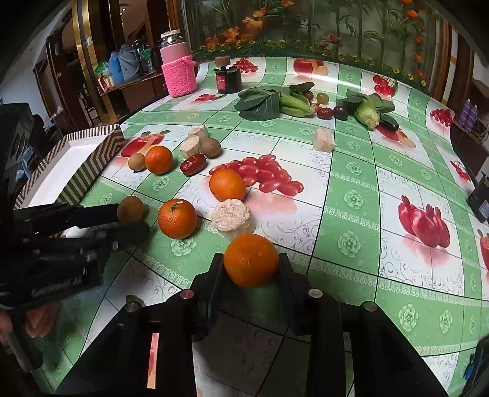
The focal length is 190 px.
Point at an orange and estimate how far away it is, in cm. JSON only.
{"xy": [250, 256], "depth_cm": 10.1}
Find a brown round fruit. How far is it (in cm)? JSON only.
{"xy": [131, 207], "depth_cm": 14.6}
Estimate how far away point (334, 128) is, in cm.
24.3
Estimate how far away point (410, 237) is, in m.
0.129
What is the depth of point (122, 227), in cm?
11.4
